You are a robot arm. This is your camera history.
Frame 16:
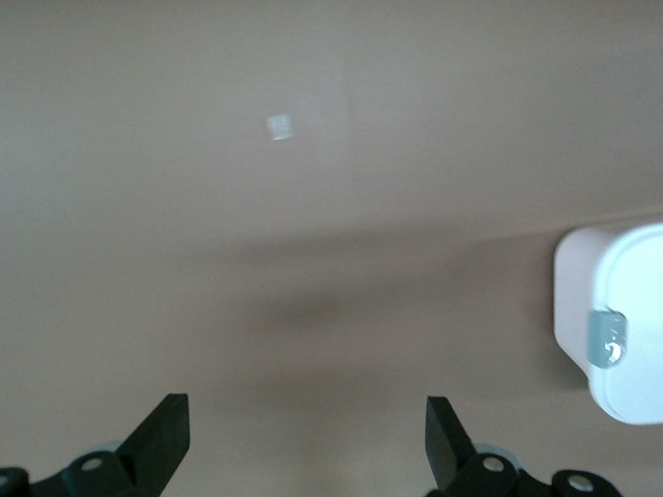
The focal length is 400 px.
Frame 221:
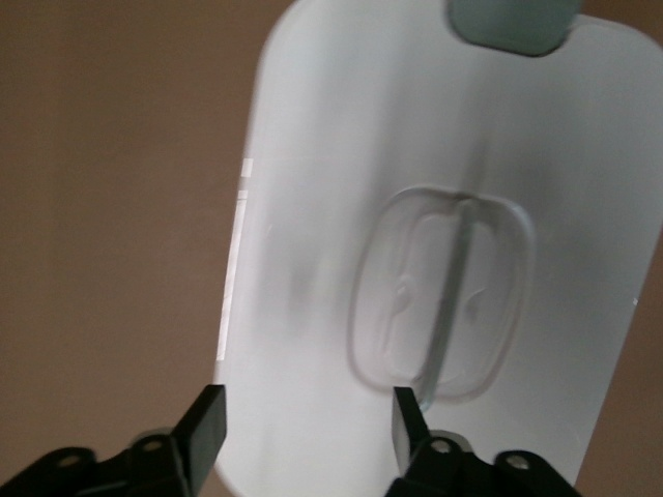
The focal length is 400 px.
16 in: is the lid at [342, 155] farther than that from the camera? No
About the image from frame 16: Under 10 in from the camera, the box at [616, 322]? No
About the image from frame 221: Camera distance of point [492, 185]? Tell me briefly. Looks like 8.4 in.
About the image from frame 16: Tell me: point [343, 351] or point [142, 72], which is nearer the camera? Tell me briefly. It's point [142, 72].
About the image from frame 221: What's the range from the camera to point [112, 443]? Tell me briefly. Close to 12.9 in.
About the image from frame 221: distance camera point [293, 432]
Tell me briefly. That's 9.5 in.
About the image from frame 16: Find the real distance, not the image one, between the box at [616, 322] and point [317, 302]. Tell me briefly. It comes to 14.0 in.
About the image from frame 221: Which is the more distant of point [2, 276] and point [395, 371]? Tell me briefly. Point [2, 276] sits farther back.
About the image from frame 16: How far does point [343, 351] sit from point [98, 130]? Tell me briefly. Straight line: 17.4 in.
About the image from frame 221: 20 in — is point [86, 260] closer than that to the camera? Yes
